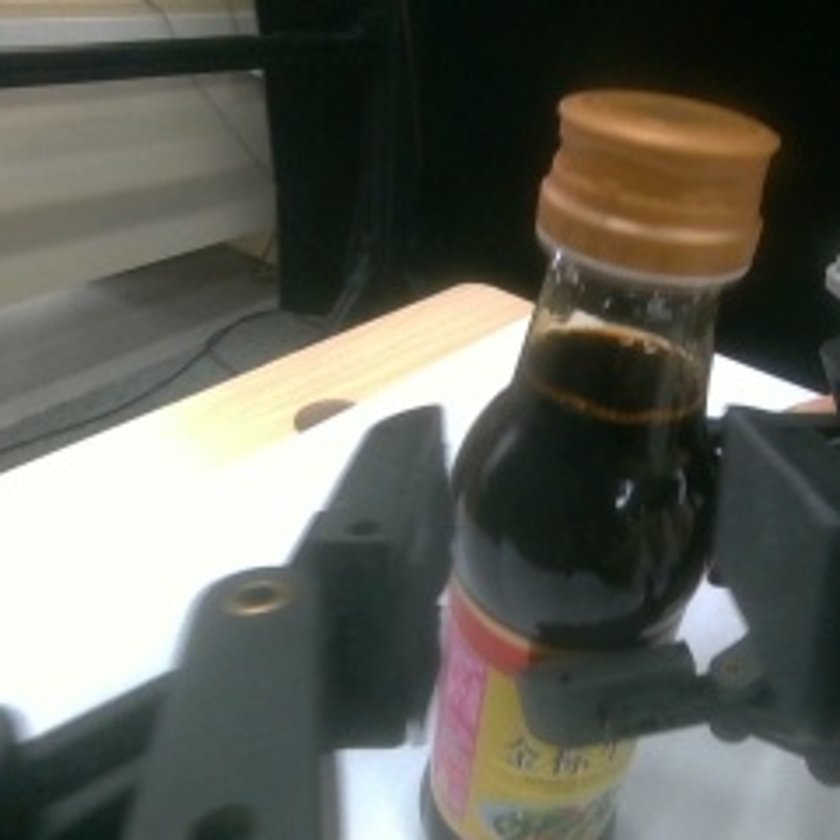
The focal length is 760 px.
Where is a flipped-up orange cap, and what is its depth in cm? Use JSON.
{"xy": [652, 183], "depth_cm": 12.2}
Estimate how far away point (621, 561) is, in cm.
15.8
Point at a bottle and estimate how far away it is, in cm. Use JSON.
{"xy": [586, 467], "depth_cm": 15.3}
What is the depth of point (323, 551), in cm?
7.2
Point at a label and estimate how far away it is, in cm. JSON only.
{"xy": [523, 789], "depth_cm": 19.9}
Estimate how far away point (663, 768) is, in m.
0.292
